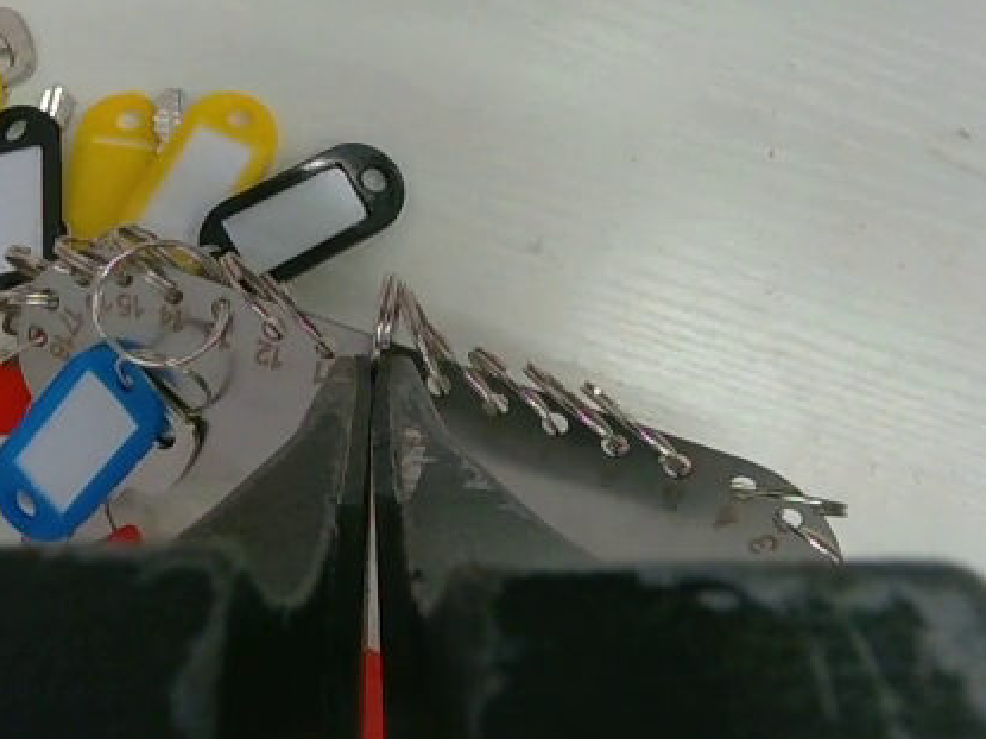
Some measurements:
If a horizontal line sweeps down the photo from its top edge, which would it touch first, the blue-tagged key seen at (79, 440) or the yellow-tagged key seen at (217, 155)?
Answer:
The yellow-tagged key
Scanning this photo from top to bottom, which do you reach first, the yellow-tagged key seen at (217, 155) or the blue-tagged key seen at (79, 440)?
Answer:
The yellow-tagged key
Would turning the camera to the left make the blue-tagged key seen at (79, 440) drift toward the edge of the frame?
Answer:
No
